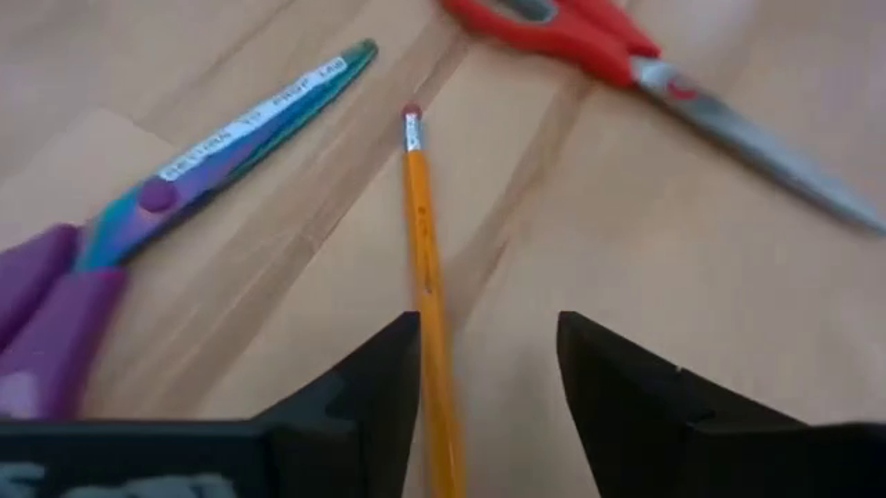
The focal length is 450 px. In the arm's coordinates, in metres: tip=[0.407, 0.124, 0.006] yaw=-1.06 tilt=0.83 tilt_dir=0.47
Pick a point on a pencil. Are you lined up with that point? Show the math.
Pencil: at (438, 396)
Spot straight below the gripper: (480, 342)
Offset right in the image ≈ -0.011 m
Offset up in the image ≈ -0.014 m
Image right, in the arm's axes = (cos(yaw), sin(yaw)) = (cos(-1.06), sin(-1.06)) = (0.489, -0.872)
Image up, in the arm's axes = (-sin(yaw), cos(yaw)) = (0.872, 0.489)
Move = offset right * image right + offset up * image up = -0.011 * (0.489, -0.872) + (-0.014) * (0.872, 0.489) = (-0.018, 0.003) m
Goal = tip + move = (0.407, 0.124) + (-0.018, 0.003) = (0.389, 0.127) m
Distance to move = sqrt((-0.018)^2 + 0.003^2) = 0.018 m
Lined up (within 0.02 m)? 0.018 < 0.02, so yes
